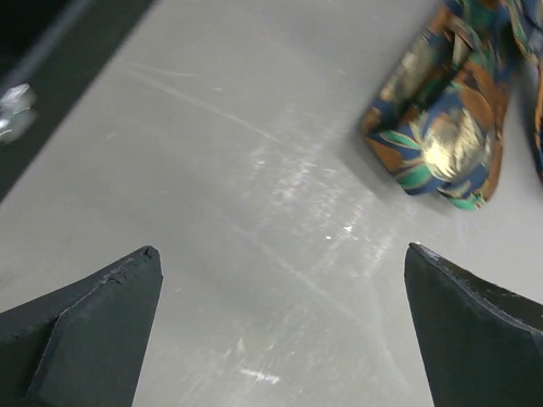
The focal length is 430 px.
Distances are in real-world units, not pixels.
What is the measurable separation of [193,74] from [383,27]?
0.523 ft

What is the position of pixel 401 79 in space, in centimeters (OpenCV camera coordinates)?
(10.0, -9.5, 32.3)

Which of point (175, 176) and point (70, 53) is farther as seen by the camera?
point (175, 176)

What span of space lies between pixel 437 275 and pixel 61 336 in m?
0.093

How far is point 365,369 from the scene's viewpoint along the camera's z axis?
29.7 cm

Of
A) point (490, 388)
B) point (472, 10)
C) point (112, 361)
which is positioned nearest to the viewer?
point (490, 388)

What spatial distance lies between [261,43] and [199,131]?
3.23 inches

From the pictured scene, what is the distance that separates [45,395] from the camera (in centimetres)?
7.9

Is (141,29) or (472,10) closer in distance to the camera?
(141,29)

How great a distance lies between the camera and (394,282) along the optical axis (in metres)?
0.311

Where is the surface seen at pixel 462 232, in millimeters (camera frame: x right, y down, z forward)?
(150, 23, 330)

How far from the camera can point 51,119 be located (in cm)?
25.1

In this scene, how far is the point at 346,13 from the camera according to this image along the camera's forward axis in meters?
0.331

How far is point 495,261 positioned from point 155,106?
11.19 inches

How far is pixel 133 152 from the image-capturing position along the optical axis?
0.278 m

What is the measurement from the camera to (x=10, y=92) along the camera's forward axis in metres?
0.193

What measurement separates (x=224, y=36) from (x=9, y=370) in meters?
0.277

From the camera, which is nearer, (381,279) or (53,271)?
(53,271)

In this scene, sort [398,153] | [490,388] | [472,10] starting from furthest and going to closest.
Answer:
1. [472,10]
2. [398,153]
3. [490,388]

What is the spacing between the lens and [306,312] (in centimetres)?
29.3

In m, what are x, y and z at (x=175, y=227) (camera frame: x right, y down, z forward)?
(-0.063, 0.016, 0.279)

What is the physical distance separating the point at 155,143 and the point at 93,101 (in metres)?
0.048

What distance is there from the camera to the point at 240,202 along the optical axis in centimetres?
29.1
